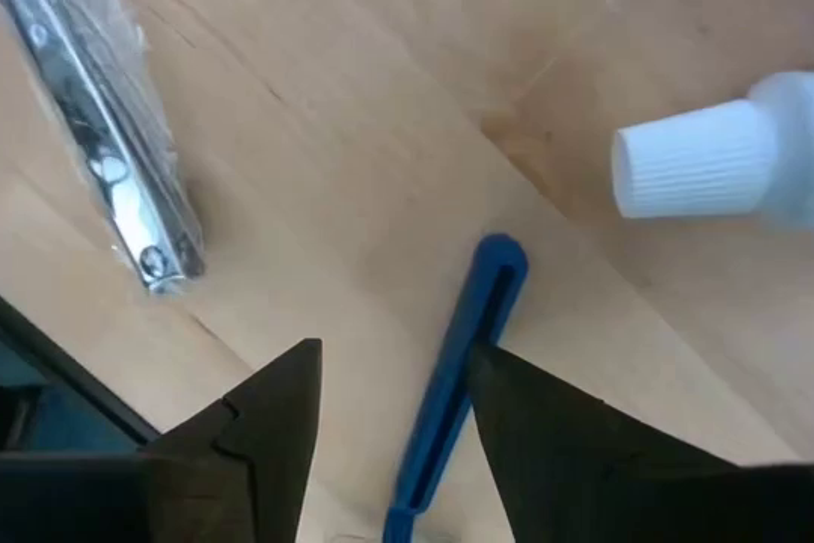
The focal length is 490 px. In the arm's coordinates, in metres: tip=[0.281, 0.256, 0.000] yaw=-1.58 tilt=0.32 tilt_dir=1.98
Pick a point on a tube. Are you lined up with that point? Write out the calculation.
Tube: at (710, 151)
Where the gripper would land: (421, 320)
Error right in the image ≈ 0.046 m
Error up in the image ≈ 0.049 m
Image right, in the arm's axes = (cos(yaw), sin(yaw)) = (cos(-1.58), sin(-1.58)) = (-0.009, -1.000)
Image up, in the arm's axes = (-sin(yaw), cos(yaw)) = (1.000, -0.009)
Move = error right * image right + error up * image up = 0.046 * (-0.009, -1.000) + 0.049 * (1.000, -0.009) = (0.049, -0.046) m
New position = tip + move = (0.281, 0.256) + (0.049, -0.046) = (0.330, 0.210) m
Distance to move = sqrt(0.049^2 + (-0.046)^2) = 0.067 m
Lined up (within 0.02 m)? 0.067 >= 0.02, so no
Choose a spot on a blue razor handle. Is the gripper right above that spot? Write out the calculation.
Blue razor handle: at (448, 394)
Where the gripper would land: (421, 320)
Error right in the image ≈ 0.008 m
Error up in the image ≈ -0.018 m
Image right, in the arm's axes = (cos(yaw), sin(yaw)) = (cos(-1.58), sin(-1.58)) = (-0.009, -1.000)
Image up, in the arm's axes = (-sin(yaw), cos(yaw)) = (1.000, -0.009)
Move = error right * image right + error up * image up = 0.008 * (-0.009, -1.000) + (-0.018) * (1.000, -0.009) = (-0.018, -0.008) m
New position = tip + move = (0.281, 0.256) + (-0.018, -0.008) = (0.263, 0.248) m
Distance to move = sqrt((-0.018)^2 + (-0.008)^2) = 0.01970 m
Lined up (within 0.02 m)? 0.01970 < 0.02, so yes
